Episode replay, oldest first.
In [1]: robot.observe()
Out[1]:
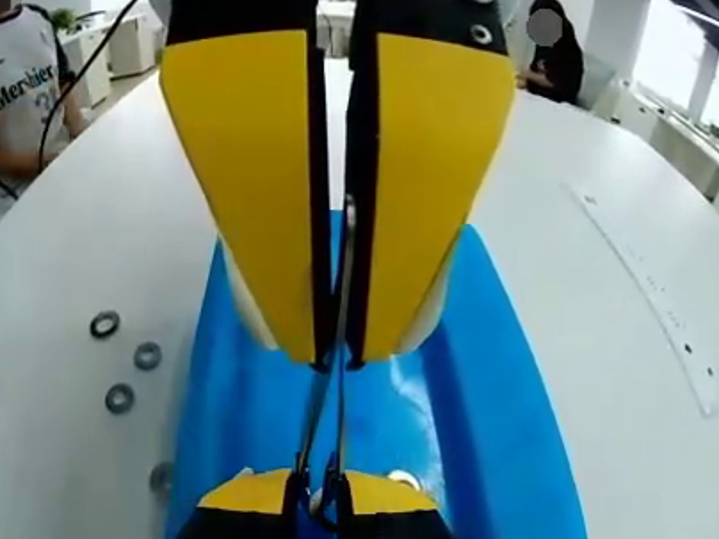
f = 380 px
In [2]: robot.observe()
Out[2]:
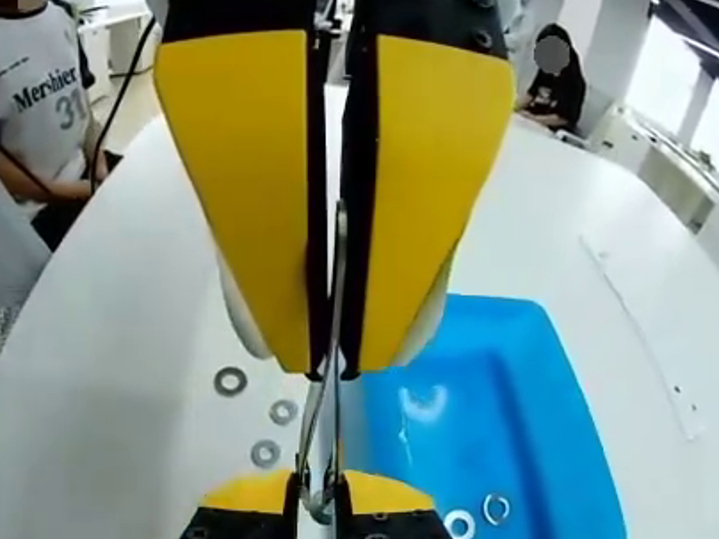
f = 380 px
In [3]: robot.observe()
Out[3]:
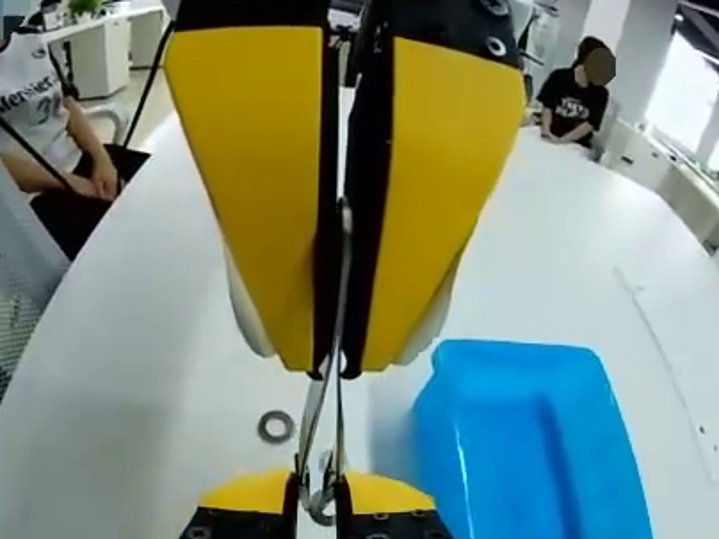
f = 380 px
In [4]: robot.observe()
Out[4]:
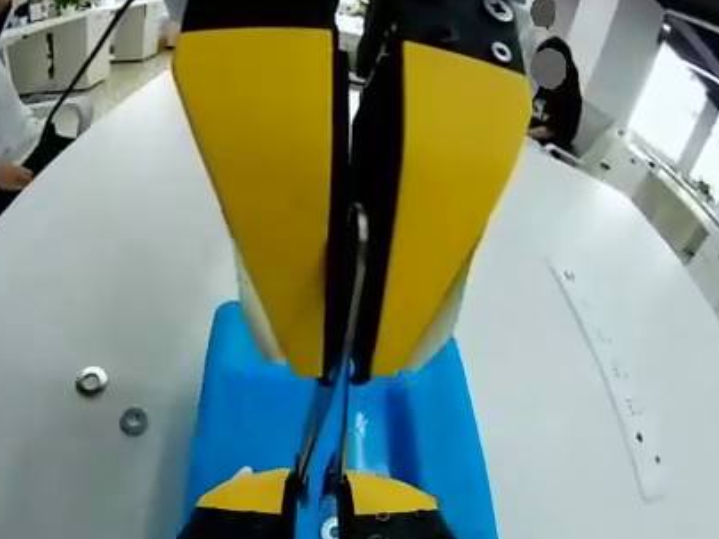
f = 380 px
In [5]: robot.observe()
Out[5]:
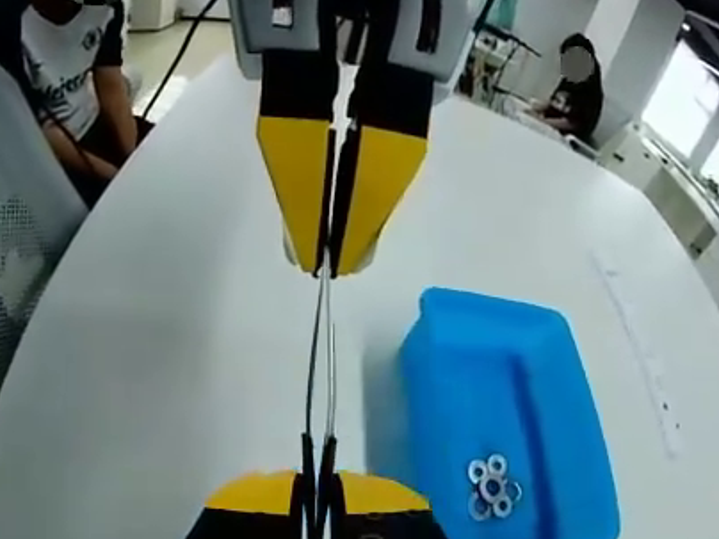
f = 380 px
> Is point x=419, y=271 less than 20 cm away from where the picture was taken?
No
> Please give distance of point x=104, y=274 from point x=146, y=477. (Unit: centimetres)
The straight-line distance between point x=104, y=274 and point x=146, y=477 is 14.4 cm.
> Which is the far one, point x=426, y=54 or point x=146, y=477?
Comparing how far point x=426, y=54 and point x=146, y=477 are from the camera, the farther is point x=146, y=477.
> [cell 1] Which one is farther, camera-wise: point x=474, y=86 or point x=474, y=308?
Of point x=474, y=86 and point x=474, y=308, the more distant from the viewpoint is point x=474, y=308.
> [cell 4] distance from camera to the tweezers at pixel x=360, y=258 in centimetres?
The depth of the tweezers at pixel x=360, y=258 is 5.0 cm.
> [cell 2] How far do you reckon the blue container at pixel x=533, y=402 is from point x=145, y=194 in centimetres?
The direct distance between the blue container at pixel x=533, y=402 and point x=145, y=194 works out to 37.6 cm.
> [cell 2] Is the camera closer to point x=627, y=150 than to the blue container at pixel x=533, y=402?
No
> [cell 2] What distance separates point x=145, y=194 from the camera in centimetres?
The distance between the lens and point x=145, y=194 is 32.2 cm.
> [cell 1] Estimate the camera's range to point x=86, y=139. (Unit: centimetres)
Relative to the camera, point x=86, y=139 sits at a depth of 34.3 cm.
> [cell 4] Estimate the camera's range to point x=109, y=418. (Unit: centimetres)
From where the picture was taken, point x=109, y=418 is about 15.4 cm away.
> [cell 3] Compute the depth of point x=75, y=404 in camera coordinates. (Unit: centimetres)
The range from the camera to point x=75, y=404 is 15.7 cm.
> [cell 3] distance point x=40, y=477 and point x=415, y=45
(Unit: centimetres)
The distance separating point x=40, y=477 and point x=415, y=45 is roughly 23.2 cm.
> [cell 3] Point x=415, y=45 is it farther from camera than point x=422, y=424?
No
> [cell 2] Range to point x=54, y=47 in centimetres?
The depth of point x=54, y=47 is 46.4 cm.
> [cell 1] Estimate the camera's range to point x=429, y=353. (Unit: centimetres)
Point x=429, y=353 sits 18.6 cm from the camera.
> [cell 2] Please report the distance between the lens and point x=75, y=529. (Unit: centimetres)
The photo places point x=75, y=529 at a depth of 11.2 cm.
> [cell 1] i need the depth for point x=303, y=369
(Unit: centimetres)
Point x=303, y=369 has a depth from the camera of 16.9 cm.
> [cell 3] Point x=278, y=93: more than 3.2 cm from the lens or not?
Yes
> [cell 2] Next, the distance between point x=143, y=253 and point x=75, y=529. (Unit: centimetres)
From point x=143, y=253 to point x=75, y=529 it is 21.1 cm.
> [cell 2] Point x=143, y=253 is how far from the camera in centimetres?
The camera is separated from point x=143, y=253 by 26.4 cm.
